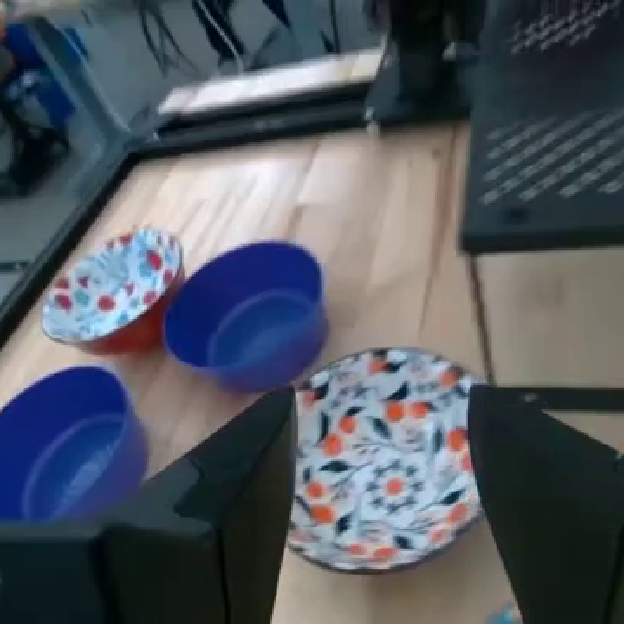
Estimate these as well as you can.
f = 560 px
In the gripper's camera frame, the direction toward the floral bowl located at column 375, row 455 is down.
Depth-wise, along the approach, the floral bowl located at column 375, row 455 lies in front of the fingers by 17.7 centimeters.
